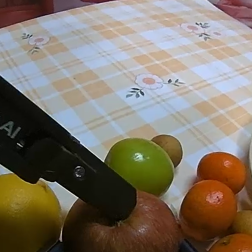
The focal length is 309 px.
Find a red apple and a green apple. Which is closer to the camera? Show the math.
Red apple: at (124, 246), depth ≈ 12.3 cm
Green apple: at (140, 163), depth ≈ 19.2 cm
Depths: 12.3 < 19.2
Closer to the camera: red apple
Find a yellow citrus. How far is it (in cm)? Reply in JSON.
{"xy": [13, 217], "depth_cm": 15.2}
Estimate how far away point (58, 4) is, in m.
0.610
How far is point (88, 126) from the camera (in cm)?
27.0
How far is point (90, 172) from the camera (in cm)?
10.9
